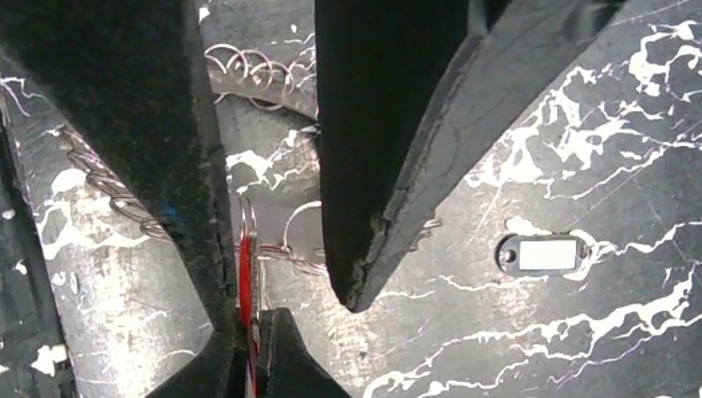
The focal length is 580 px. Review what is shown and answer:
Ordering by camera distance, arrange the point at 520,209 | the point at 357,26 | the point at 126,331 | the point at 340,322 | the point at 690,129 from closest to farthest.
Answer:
the point at 357,26 → the point at 126,331 → the point at 340,322 → the point at 520,209 → the point at 690,129

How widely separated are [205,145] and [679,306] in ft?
1.11

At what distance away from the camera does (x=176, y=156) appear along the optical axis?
67 millimetres

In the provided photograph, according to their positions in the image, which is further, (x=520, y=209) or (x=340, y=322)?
(x=520, y=209)

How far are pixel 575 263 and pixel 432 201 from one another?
0.25 m

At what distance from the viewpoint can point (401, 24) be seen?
7.7 cm

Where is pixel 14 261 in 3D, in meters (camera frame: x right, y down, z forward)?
(-0.159, 0.029, 0.258)

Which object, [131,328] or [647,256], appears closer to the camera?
[131,328]

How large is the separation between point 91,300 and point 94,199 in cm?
4.9

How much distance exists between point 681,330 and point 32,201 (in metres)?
0.35

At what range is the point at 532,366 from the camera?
1.033 feet

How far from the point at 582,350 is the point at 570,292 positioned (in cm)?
3.3

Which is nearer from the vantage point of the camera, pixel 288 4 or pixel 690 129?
pixel 288 4

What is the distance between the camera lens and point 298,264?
286 mm

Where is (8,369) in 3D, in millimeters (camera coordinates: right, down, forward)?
(-165, 81, 257)

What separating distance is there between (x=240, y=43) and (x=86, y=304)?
0.14 meters

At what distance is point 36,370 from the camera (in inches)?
10.24

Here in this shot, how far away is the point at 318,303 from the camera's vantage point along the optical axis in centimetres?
28.8

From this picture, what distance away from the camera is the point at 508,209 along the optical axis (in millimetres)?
310

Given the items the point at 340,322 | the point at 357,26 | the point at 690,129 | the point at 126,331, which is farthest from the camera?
the point at 690,129

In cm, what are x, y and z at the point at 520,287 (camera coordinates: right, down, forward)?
(8.8, 4.7, 31.2)

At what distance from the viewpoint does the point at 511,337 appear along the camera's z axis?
31.2 cm

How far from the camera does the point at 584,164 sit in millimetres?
319
